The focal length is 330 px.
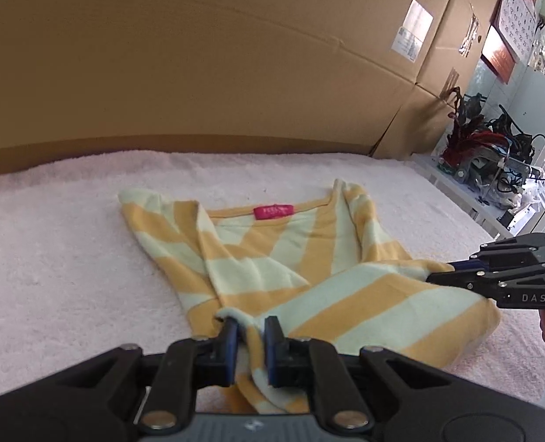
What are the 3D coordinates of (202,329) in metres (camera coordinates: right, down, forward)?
(-0.038, 0.059, 0.168)

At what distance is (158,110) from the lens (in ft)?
0.943

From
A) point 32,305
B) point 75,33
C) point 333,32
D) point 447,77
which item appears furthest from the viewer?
point 447,77

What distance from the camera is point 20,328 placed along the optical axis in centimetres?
13.1

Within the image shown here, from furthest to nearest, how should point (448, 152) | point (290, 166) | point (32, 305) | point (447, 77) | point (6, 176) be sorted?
1. point (448, 152)
2. point (447, 77)
3. point (290, 166)
4. point (6, 176)
5. point (32, 305)

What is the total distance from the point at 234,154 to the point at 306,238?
0.519 ft

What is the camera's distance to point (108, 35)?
0.678 ft

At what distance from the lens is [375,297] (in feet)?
0.536

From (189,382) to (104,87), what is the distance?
259 millimetres

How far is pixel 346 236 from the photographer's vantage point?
0.987 feet

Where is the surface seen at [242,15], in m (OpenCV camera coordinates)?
(-0.025, -0.194, 0.261)

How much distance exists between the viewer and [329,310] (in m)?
0.157

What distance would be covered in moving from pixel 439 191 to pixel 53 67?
607 millimetres

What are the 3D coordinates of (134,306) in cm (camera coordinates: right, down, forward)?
(-8.1, 5.0, 17.5)

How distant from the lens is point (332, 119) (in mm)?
442

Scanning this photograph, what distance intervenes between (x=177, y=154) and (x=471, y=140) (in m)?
0.610

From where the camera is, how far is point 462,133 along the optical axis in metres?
0.618

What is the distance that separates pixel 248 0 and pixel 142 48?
0.350 ft

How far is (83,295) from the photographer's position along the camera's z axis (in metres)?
0.167

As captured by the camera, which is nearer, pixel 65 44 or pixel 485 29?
pixel 65 44

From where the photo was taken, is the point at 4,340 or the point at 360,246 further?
the point at 360,246

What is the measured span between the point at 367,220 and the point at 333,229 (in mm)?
33

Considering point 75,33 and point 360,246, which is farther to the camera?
point 360,246
